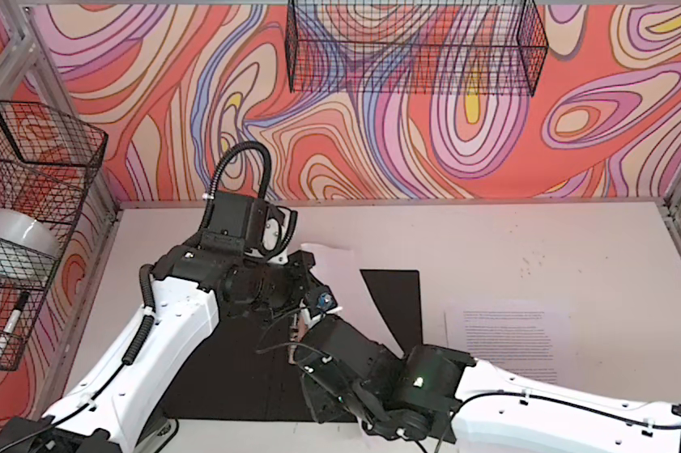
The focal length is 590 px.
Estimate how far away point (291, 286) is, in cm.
74.3
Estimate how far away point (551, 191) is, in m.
1.27
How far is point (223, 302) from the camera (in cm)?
60.8
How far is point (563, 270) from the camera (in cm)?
113.2
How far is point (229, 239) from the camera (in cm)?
65.6
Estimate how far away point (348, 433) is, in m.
0.92
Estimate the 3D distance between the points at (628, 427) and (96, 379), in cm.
42.7
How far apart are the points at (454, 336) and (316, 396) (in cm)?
41.3
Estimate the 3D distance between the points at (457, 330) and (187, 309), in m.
0.59
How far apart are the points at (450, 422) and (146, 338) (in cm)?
27.6
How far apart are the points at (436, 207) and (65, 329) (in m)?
0.77
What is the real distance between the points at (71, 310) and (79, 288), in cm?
5.3
